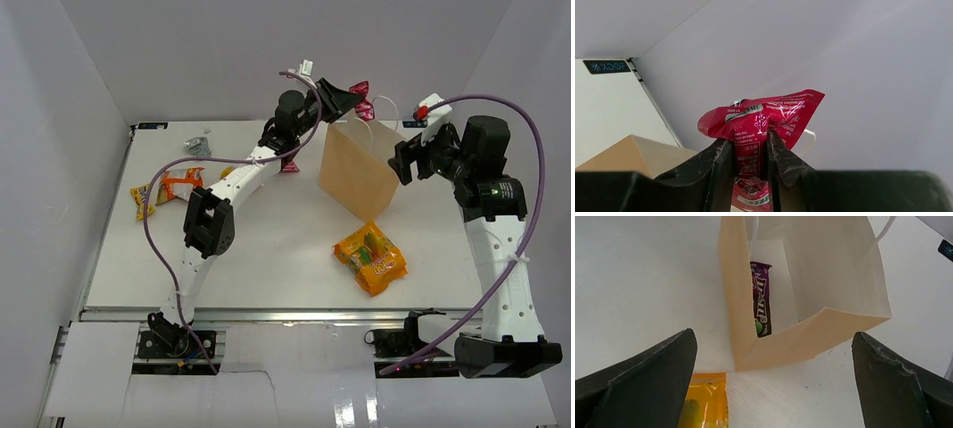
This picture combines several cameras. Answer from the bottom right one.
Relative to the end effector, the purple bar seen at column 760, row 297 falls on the left.
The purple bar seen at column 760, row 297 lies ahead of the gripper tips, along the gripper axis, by 9.5 inches.
